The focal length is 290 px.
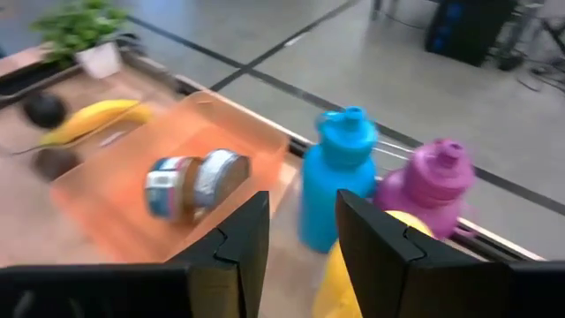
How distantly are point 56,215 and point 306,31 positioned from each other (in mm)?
2521

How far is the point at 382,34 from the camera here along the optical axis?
2.507 metres

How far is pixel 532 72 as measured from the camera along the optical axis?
7.025ft

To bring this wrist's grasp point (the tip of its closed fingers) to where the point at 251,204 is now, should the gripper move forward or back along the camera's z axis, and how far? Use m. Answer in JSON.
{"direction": "back", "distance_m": 0.019}

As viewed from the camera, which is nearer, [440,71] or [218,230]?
[218,230]

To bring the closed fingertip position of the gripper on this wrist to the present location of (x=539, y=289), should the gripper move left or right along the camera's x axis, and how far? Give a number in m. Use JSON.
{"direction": "right", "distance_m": 0.021}

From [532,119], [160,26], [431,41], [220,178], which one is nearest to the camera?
[220,178]

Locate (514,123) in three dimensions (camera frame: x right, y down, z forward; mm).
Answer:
(1455, -207, 1774)

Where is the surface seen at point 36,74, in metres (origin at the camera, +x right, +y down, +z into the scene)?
(-0.493, -0.165, 0.574)

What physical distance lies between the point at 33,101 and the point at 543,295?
55.7cm

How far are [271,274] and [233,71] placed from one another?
6.405 feet

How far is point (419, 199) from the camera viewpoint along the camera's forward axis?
228 millimetres

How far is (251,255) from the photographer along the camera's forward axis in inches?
2.67

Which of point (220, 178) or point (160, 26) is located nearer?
point (220, 178)

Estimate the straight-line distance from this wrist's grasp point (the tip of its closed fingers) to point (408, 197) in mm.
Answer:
161

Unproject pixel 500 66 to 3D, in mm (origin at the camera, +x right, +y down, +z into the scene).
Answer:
(1673, -682, 2162)

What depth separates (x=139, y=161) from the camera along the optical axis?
0.426 m

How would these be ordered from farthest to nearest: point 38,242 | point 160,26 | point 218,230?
1. point 160,26
2. point 38,242
3. point 218,230

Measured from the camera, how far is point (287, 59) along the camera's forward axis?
7.320ft

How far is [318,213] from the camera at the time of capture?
0.292m

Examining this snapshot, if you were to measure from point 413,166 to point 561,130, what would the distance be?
2.208 metres

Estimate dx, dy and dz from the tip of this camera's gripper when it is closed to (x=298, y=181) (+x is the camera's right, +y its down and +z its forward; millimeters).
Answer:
(16, 19, 319)

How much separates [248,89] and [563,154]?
190.8 centimetres

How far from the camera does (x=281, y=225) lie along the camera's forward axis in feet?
1.251

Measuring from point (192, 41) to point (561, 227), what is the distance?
2.642 metres

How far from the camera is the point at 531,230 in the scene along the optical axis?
1.299m

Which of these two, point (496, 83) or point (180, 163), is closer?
point (180, 163)
